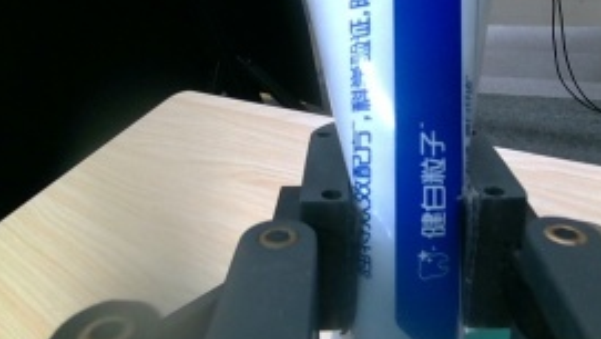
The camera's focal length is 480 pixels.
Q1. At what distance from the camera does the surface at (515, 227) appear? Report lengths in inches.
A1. 3.0 inches

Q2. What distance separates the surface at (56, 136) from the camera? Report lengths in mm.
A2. 1201 millimetres

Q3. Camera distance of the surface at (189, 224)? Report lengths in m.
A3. 0.457 metres

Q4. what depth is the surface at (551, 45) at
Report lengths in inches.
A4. 52.9 inches

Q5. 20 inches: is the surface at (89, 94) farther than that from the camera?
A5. yes

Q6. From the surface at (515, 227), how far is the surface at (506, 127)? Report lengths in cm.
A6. 145.6 centimetres

